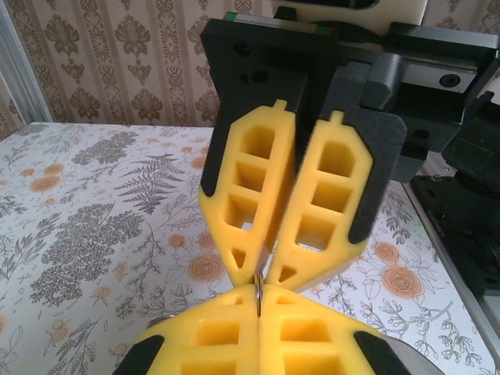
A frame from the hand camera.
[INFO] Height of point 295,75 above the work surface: 23.1 centimetres
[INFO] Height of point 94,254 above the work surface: 0.0 centimetres
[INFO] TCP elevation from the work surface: 17.8 centimetres
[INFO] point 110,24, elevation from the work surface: 17.8 centimetres
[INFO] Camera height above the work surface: 26.1 centimetres
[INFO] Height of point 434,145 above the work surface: 20.3 centimetres
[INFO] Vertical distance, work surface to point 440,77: 23.1 centimetres
